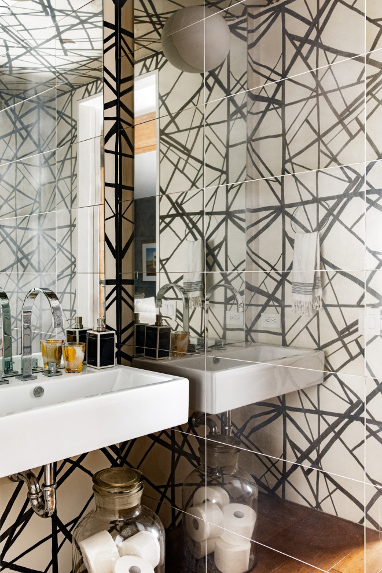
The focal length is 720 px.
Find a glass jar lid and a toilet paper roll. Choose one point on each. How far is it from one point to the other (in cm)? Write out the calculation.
Glass jar lid: at (118, 488), depth ≈ 201.5 cm
Toilet paper roll: at (142, 547), depth ≈ 200.4 cm
Offset in the image plane ≈ 17.7 cm
Depth offset = 201.5 − 200.4 = 1.1 cm
Distance = √(offset in the image plane² + depth offset²) = √(17.7² + 1.1²) = 17.7 cm
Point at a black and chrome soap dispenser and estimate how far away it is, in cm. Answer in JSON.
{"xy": [100, 346], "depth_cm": 225.6}
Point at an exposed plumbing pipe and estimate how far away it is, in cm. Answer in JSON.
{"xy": [39, 492], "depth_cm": 196.4}
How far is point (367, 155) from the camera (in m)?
1.80
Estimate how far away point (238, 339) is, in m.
2.09
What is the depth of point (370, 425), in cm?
180.5
